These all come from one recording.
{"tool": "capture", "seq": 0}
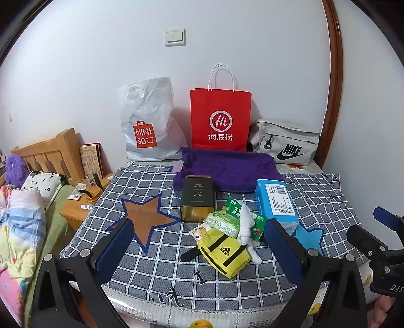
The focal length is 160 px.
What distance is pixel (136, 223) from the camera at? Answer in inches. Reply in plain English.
14.3 in from the camera.
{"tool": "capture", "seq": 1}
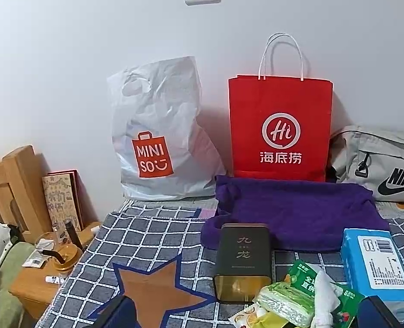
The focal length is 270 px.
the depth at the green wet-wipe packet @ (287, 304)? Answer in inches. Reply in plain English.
About 10.2 in from the camera.
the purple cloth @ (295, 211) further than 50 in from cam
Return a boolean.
False
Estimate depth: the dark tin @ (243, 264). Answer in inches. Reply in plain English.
Somewhere near 13.3 in.
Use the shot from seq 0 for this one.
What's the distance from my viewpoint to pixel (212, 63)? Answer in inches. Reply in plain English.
Depth: 20.8 in.
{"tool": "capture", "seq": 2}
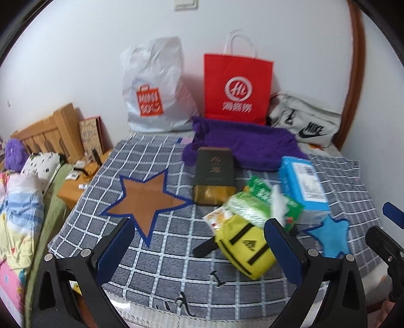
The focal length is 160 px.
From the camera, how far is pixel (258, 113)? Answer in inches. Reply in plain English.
Roughly 19.2 in.
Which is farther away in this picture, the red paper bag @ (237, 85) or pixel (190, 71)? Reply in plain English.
pixel (190, 71)
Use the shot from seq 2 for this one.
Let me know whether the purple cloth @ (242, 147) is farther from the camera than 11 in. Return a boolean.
True
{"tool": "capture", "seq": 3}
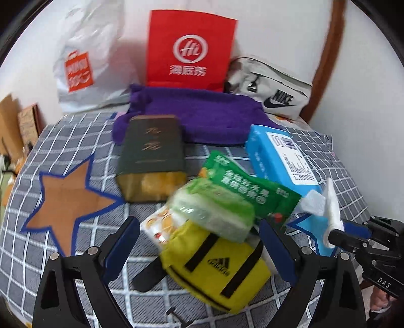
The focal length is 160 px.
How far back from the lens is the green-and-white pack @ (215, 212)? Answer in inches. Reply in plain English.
Around 5.0 in.
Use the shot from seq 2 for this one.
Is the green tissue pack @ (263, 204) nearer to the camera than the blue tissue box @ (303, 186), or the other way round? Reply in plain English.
The green tissue pack is closer to the camera.
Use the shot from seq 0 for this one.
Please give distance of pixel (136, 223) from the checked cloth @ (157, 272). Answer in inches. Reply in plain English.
5.7 in or so.
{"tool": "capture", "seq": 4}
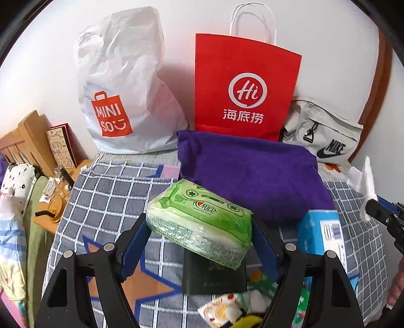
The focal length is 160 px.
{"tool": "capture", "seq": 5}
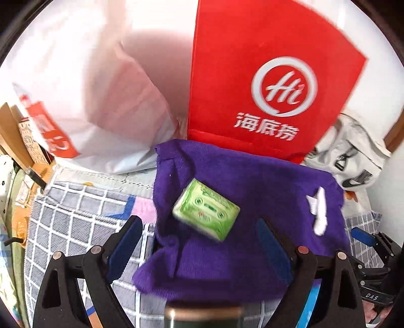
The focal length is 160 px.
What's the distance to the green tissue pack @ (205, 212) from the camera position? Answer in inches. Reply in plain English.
Somewhere near 7.2 in.
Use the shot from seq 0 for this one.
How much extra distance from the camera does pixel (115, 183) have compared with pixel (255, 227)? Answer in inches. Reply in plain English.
Pixel (115, 183) sits 7.2 in further back.
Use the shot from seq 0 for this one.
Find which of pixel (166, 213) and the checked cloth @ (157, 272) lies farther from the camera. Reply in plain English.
Probably pixel (166, 213).
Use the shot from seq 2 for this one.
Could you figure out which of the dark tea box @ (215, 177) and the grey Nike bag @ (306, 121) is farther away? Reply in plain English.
The grey Nike bag is the more distant one.
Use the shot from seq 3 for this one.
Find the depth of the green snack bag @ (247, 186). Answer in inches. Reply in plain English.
6.8 in or so.
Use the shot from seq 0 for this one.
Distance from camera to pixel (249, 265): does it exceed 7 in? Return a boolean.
True
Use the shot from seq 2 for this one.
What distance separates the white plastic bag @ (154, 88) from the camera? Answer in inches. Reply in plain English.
Somewhere near 15.1 in.
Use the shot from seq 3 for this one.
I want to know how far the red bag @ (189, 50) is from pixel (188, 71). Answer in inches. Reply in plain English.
About 2.4 in, straight-line.
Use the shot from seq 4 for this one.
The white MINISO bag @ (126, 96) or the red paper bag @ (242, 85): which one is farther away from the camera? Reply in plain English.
I think the red paper bag.
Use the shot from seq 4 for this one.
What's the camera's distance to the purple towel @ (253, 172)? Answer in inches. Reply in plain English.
Close to 13.4 in.
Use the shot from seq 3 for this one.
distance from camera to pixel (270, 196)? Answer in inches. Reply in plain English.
Somewhere near 6.2 in.
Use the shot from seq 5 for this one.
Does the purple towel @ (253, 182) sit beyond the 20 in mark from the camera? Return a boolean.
False
